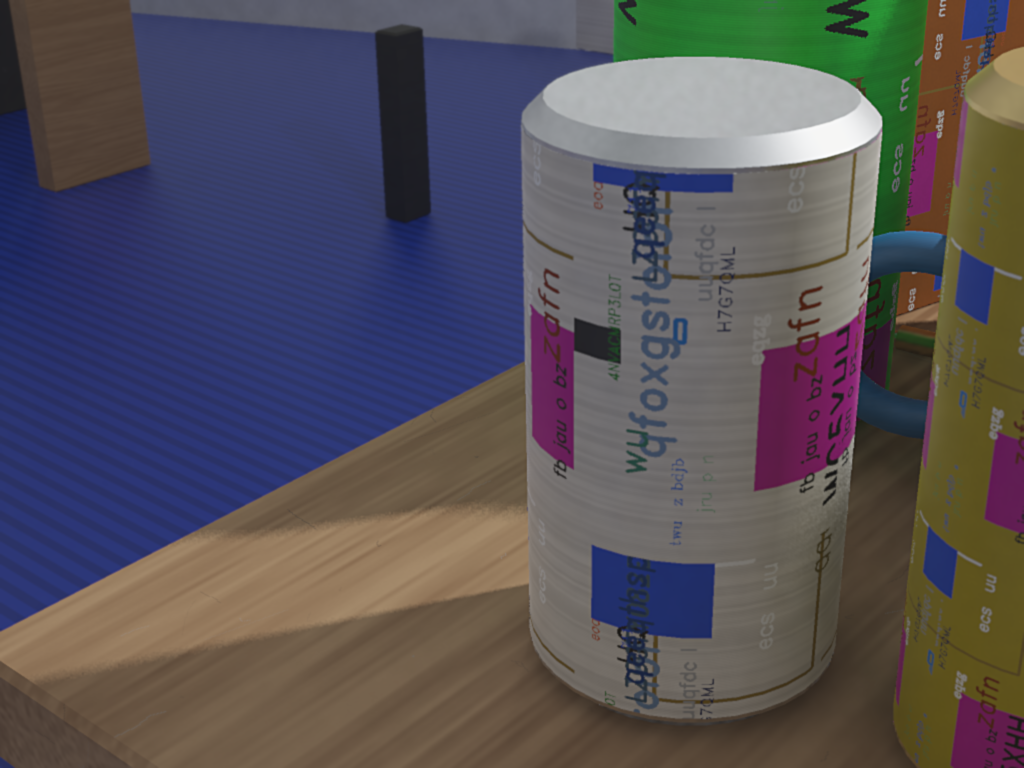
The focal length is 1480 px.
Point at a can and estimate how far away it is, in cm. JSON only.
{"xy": [692, 377], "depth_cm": 26.0}
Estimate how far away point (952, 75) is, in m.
0.458
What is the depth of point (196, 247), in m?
2.490
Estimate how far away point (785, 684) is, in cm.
29.5
